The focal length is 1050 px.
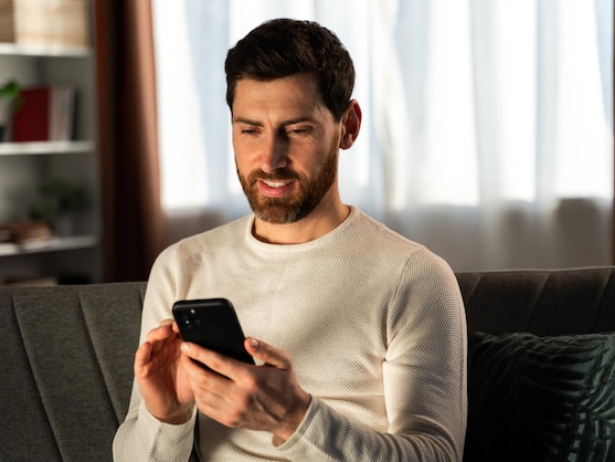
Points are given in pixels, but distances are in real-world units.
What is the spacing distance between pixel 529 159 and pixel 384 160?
1.84 ft

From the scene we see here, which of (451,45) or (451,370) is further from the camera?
(451,45)

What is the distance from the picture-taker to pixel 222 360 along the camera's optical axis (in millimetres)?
1386

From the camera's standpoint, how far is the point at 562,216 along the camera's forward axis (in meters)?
3.79

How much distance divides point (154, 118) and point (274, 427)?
316 cm

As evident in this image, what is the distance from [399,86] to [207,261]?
2.38 meters

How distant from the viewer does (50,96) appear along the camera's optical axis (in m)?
4.44

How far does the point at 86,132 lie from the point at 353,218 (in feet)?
9.92

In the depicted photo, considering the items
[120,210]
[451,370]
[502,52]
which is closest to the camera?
[451,370]

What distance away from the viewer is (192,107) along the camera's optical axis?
4.45 m

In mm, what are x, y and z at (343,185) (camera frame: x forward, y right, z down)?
(4154, 144, -181)

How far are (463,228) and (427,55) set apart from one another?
2.17ft

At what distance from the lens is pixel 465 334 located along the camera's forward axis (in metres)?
1.65

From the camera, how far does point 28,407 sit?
1949 millimetres

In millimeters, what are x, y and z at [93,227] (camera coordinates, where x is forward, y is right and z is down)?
(4641, -946, -17)

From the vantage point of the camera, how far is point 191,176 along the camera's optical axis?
14.7ft

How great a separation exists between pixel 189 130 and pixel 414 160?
102cm

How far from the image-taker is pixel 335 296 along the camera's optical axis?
1.69m

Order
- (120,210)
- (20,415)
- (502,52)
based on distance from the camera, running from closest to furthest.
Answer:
(20,415) < (502,52) < (120,210)

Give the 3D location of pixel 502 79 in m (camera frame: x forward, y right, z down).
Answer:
(3.85, 0.71, -0.55)

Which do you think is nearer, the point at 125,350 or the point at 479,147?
the point at 125,350

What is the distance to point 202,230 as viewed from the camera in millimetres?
4425
